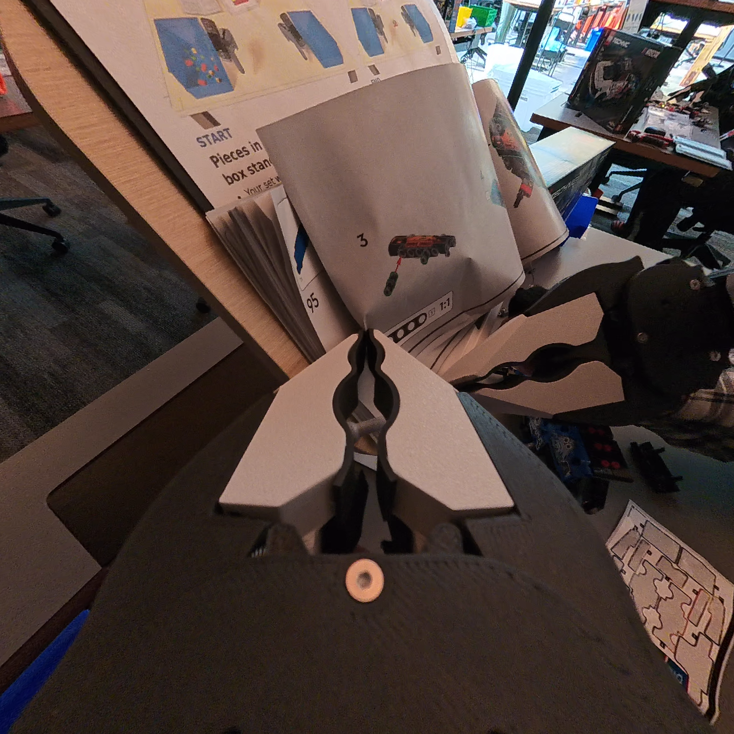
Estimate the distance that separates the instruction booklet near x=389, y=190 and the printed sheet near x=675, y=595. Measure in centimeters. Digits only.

42.3

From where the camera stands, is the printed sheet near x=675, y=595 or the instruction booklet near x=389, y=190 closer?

instruction booklet

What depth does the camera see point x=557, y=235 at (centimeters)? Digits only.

22.6

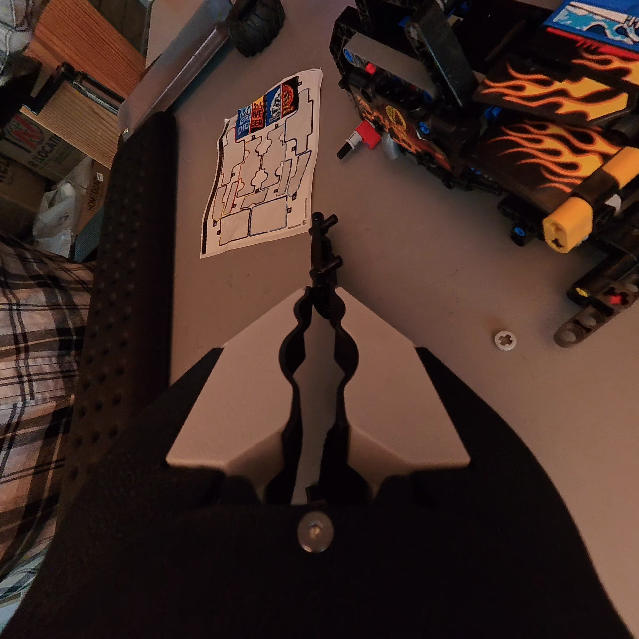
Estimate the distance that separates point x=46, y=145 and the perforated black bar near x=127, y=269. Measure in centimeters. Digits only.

285.8

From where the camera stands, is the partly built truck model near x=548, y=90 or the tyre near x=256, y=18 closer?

partly built truck model

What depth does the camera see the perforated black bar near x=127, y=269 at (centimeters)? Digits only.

26.3

